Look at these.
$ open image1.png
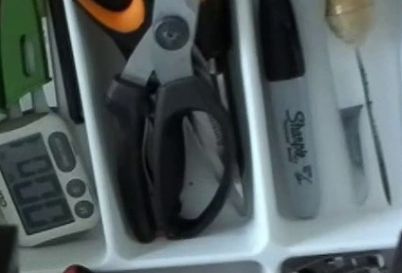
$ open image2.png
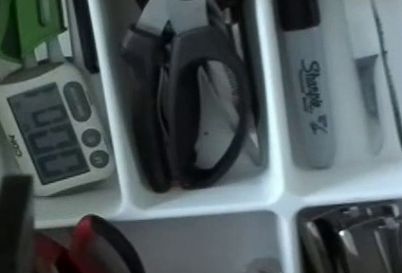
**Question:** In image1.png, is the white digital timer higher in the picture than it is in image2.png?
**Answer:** no

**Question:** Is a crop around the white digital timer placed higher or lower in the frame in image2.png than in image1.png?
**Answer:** higher

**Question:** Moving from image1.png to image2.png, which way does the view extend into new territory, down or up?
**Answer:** down

